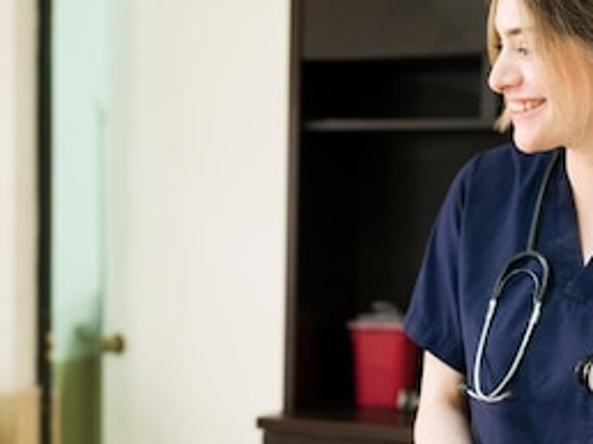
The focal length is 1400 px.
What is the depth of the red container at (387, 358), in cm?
288.5
